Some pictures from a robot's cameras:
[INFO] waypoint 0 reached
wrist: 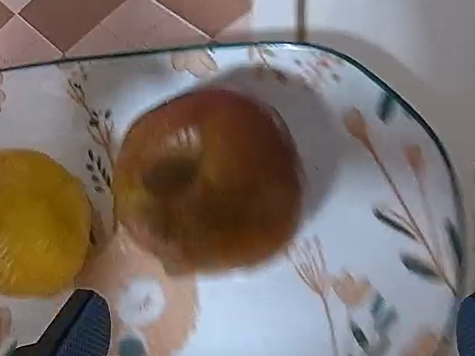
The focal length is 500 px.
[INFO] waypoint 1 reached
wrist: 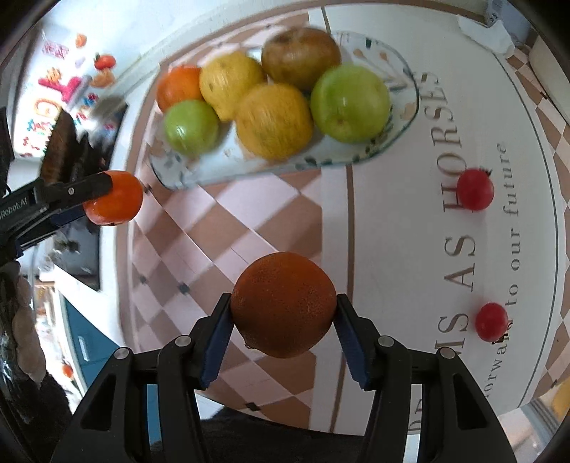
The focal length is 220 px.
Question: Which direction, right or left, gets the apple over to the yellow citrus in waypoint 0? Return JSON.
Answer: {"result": "left"}

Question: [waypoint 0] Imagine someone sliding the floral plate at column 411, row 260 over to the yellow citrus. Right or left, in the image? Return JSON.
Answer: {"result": "left"}

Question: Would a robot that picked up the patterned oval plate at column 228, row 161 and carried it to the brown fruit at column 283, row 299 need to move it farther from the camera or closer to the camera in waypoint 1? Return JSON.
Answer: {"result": "closer"}

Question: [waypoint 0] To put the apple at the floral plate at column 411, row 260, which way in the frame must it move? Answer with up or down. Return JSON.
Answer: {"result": "down"}

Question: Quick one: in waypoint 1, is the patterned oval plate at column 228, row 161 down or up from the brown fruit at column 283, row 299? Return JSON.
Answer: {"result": "up"}

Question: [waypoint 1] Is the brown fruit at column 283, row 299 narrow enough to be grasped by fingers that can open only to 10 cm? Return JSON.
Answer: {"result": true}

